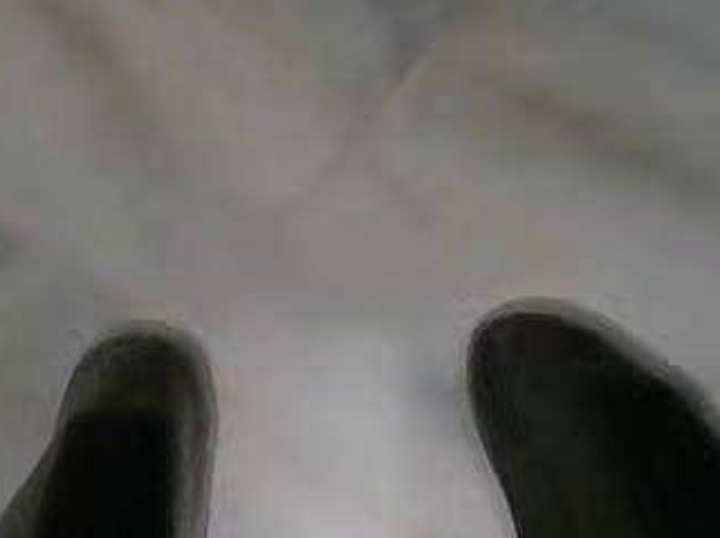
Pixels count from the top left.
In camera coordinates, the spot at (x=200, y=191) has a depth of 63.9 centimeters.
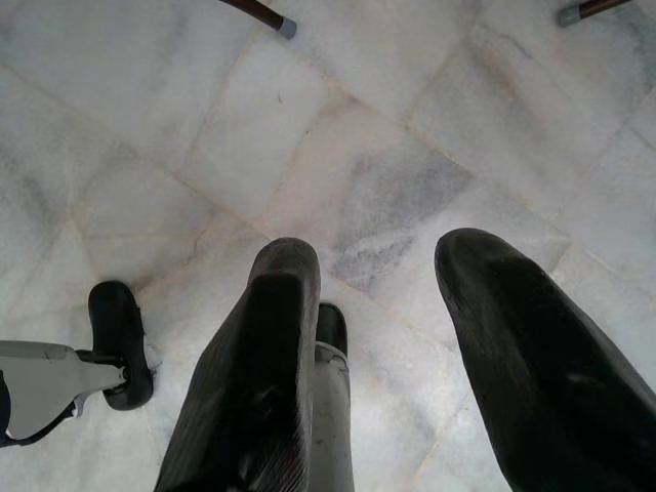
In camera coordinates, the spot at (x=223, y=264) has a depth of 63.0 centimeters.
